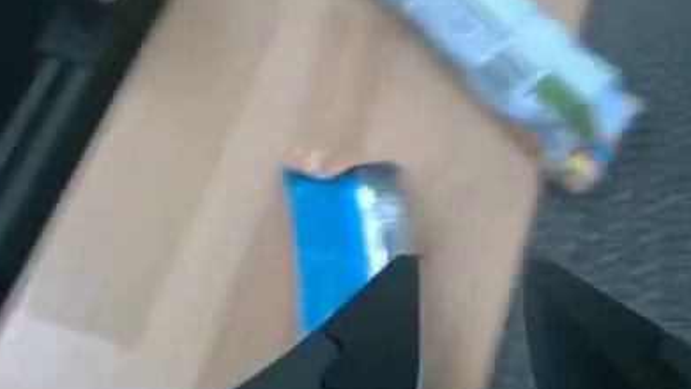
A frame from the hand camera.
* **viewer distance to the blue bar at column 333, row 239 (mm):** 171
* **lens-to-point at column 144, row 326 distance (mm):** 185
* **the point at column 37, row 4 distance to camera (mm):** 229
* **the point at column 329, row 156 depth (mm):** 192
